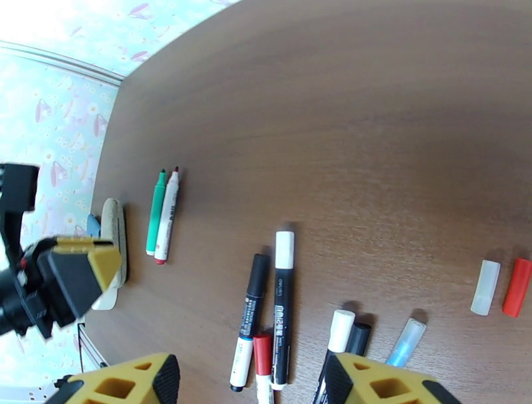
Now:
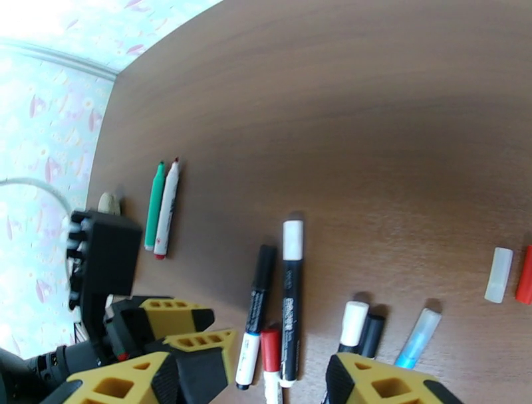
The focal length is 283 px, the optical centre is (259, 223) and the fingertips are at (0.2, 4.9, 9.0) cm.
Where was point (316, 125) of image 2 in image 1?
[310, 137]
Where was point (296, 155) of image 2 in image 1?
[290, 166]
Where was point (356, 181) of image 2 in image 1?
[346, 193]
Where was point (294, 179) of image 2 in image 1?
[287, 190]
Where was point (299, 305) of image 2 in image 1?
[290, 312]
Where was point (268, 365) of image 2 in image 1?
[260, 368]
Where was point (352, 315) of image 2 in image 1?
[339, 323]
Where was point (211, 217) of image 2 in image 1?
[209, 225]
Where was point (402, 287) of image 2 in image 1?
[389, 297]
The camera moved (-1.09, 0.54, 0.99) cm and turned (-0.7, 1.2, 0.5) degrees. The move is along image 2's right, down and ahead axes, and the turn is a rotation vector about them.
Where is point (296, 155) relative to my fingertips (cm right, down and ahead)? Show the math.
Same point in image 1: (290, 166)
Lens distortion: small, but the point shifts too little to triangulate reliably
Estimated depth ≈ 24.6 cm
Right of the camera ≈ 3.4 cm
Down from the camera ≈ -6.1 cm
Offset = (right, down, depth) - fingertips = (3.4, -6.1, 24.6) - (0.2, 4.9, 9.0) = (3.2, -11.0, 15.6) cm
Between the fingers? no
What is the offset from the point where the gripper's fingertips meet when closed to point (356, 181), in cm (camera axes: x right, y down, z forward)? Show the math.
Same point in image 1: (346, 193)
Lens distortion: too large to triangulate
Estimated depth ≈ 21.0 cm
Right of the camera ≈ 7.6 cm
Down from the camera ≈ -3.3 cm
Offset = (right, down, depth) - fingertips = (7.6, -3.3, 21.0) - (0.2, 4.9, 9.0) = (7.4, -8.2, 12.0) cm
Between the fingers? no
